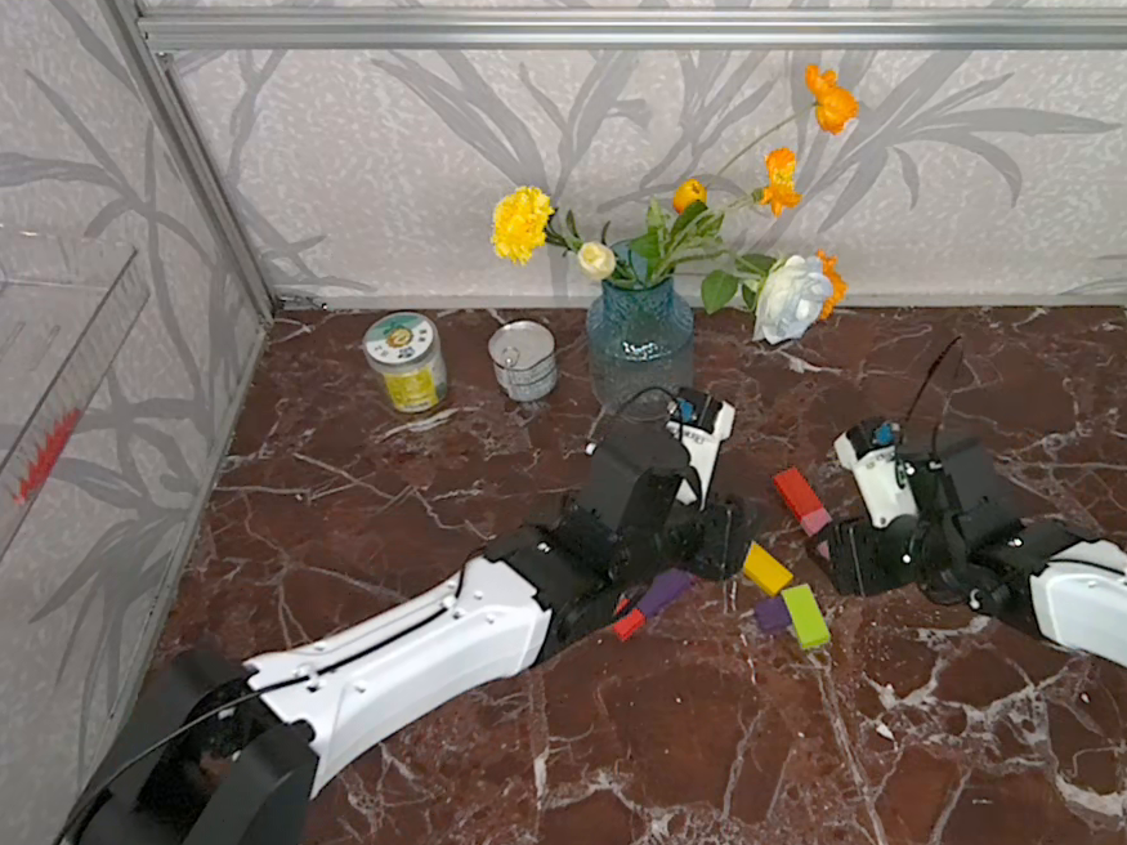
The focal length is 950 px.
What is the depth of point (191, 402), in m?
1.11
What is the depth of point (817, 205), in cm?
117.0
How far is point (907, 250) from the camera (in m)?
1.22
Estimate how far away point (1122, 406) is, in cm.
113.5
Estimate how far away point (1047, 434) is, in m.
1.10
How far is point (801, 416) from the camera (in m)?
1.12
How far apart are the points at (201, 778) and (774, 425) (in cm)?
73.7
